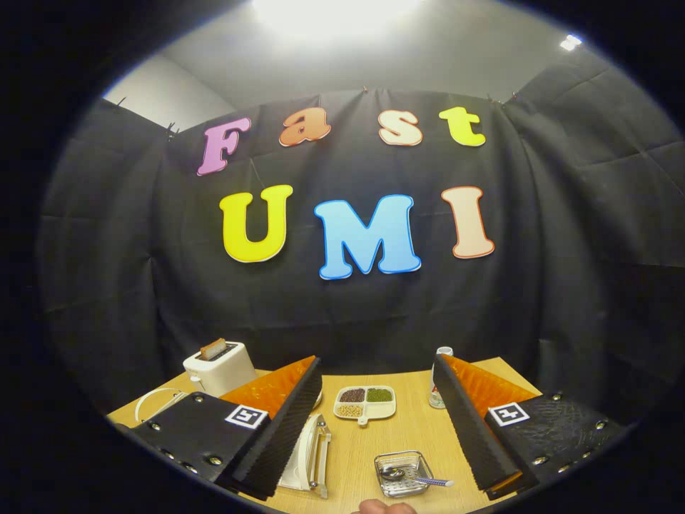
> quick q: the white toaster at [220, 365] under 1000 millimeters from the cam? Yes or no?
yes
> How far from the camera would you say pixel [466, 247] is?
728 millimeters or so.
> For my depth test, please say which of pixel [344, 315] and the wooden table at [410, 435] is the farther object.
pixel [344, 315]
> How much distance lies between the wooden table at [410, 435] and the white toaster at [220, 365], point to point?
I get 492 millimeters.
